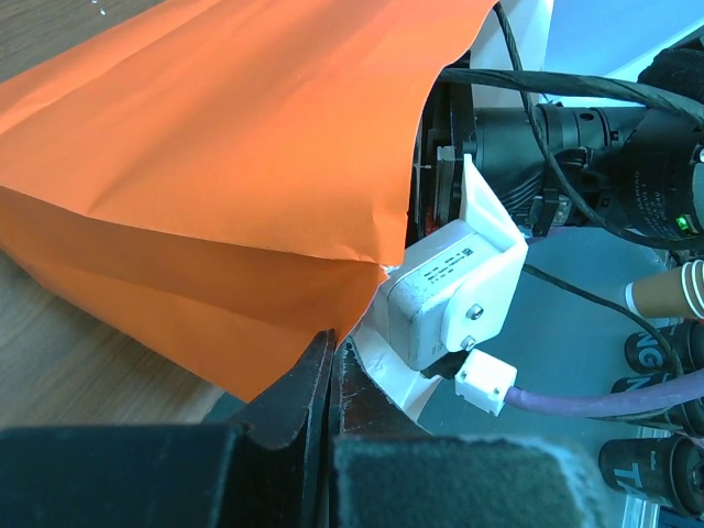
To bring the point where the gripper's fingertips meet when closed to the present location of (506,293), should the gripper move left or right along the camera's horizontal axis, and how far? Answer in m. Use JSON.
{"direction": "right", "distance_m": 0.059}

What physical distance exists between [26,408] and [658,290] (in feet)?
2.656

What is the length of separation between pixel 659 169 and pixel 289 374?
148 mm

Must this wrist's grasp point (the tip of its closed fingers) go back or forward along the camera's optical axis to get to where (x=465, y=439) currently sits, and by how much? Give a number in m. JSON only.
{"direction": "back", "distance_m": 0.115}

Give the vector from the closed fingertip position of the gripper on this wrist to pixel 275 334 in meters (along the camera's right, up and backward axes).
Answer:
(-0.024, -0.002, -0.018)

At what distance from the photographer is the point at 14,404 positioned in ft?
0.873

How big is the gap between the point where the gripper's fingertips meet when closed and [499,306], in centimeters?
5.9

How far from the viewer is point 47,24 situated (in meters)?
0.327

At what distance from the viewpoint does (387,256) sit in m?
0.126

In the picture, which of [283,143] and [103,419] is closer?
[283,143]

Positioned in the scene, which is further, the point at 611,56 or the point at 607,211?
the point at 611,56

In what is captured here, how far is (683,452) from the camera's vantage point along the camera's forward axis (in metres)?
0.516

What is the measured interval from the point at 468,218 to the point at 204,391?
265 mm

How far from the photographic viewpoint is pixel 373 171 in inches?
5.44

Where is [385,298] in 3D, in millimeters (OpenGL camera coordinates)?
(9, -10, -143)

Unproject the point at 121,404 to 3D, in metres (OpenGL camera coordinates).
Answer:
(-0.166, -0.096, -0.297)

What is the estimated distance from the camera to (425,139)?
186 mm

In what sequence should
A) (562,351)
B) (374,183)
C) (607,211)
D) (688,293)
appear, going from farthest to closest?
(688,293)
(562,351)
(607,211)
(374,183)

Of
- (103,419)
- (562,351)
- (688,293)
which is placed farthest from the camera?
(688,293)

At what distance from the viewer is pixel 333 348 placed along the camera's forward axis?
0.122 m

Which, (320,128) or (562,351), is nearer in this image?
(320,128)

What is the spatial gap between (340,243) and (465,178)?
5.8 cm

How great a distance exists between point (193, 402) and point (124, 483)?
0.324m

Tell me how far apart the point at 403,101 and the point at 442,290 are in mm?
68

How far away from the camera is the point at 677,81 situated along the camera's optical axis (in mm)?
187

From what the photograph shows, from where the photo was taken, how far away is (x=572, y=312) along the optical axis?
2.052 ft

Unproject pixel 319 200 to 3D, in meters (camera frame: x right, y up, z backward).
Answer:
(-0.013, 0.022, -0.138)
